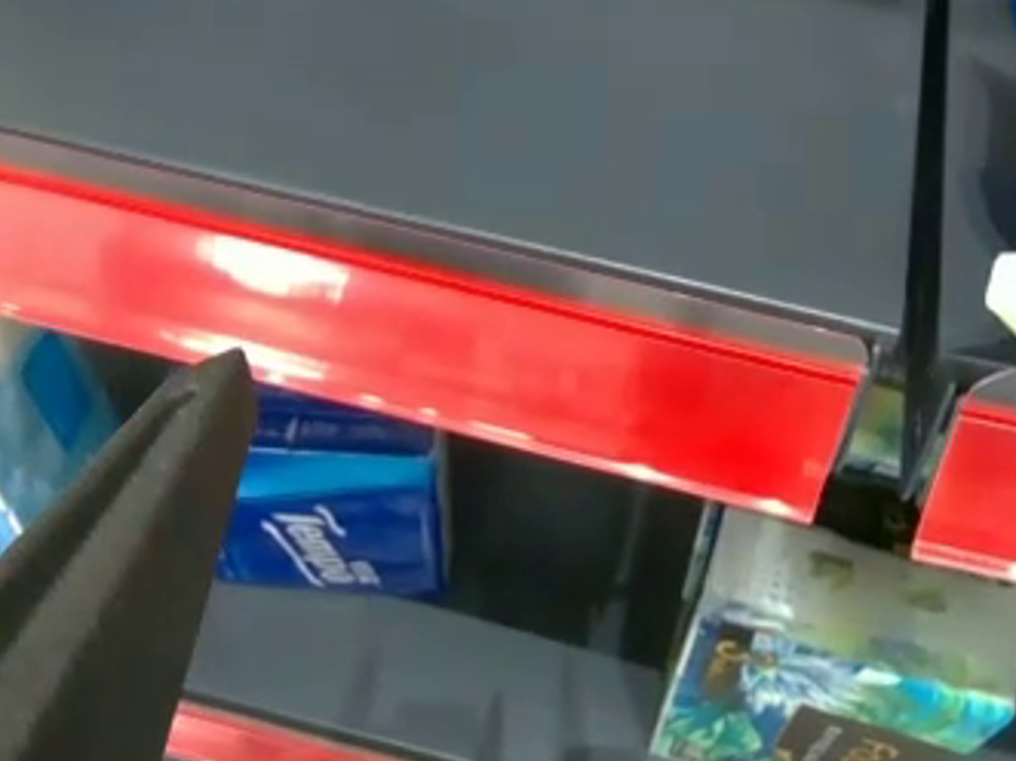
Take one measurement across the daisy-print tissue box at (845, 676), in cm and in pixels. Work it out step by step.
Actual size ≈ 14.0 cm
Opposite edges: (689, 630), (1003, 724)
Size in pixels = √((1003 − 689)² + (724 − 630)²) = 328 px
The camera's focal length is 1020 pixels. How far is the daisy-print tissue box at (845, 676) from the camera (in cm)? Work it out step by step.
Distance from the camera = focal length × actual size ÷ size in pixels = 1020 × 14.0 ÷ 328 = 43.5 cm
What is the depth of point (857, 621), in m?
0.433
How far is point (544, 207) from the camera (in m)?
0.247
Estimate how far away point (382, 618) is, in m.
0.655
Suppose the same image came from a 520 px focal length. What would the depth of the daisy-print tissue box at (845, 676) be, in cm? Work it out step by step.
Distance from the camera = focal length × actual size ÷ size in pixels = 520 × 14.0 ÷ 328 = 22.2 cm
